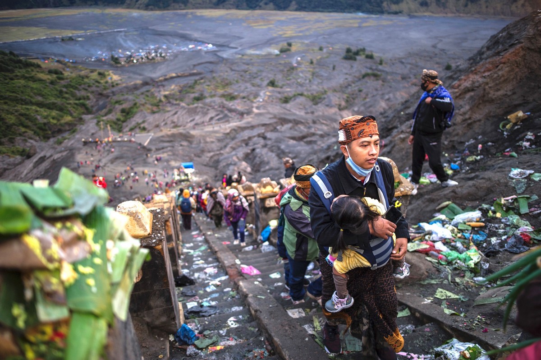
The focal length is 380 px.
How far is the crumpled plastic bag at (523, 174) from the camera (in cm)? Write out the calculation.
Endpoints: (509, 173), (533, 173)
Actual size ≈ 35.2 cm
Size in the image = 533 − 509 = 24 px
Distance = focal length × actual size / size in the image = 380 × 35.2 / 24 = 557.3 cm
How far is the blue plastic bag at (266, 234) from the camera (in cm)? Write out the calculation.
Endpoints: (269, 224), (262, 241)
Actual size ≈ 34.1 cm
Size in the image = √((269 − 262)² + (241 − 224)²) = 18 px
Distance = focal length × actual size / size in the image = 380 × 34.1 / 18 = 719.9 cm
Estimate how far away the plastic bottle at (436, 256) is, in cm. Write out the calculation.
Endpoints: (428, 252), (447, 261)
Actual size ≈ 25.0 cm
Size in the image = √((447 − 428)² + (261 − 252)²) = 21 px
Distance = focal length × actual size / size in the image = 380 × 25.0 / 21 = 452.4 cm
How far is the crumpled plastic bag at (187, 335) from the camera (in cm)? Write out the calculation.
Endpoints: (177, 329), (193, 343)
Actual size ≈ 19.9 cm
Size in the image = √((193 − 177)² + (343 − 329)²) = 21 px
Distance = focal length × actual size / size in the image = 380 × 19.9 / 21 = 360.1 cm
